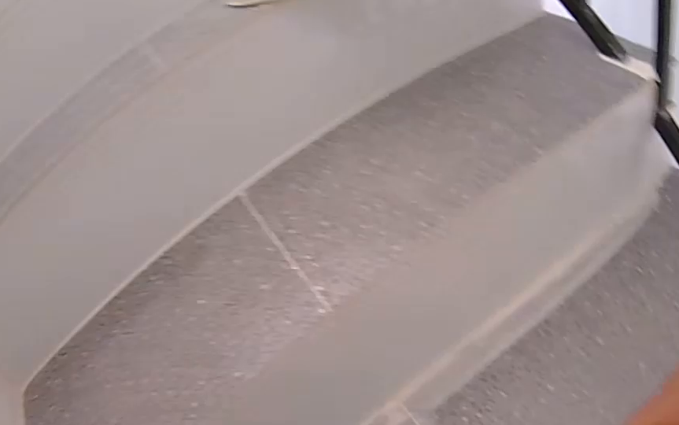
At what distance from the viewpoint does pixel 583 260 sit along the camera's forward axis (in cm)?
60.8

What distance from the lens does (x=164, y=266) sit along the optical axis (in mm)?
620

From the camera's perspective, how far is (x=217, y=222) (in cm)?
63.0

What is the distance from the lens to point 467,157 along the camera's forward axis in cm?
54.0

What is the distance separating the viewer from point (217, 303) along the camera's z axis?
527 millimetres

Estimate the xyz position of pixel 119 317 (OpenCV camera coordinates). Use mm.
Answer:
(-299, 123, 589)

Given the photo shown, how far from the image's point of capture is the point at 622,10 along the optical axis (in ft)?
1.745

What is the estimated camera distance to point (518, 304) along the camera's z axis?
1.926 ft

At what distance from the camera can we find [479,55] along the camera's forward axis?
685mm

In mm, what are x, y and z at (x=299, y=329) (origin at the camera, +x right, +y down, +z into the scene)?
(-41, 112, 463)

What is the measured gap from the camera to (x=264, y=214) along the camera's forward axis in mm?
602
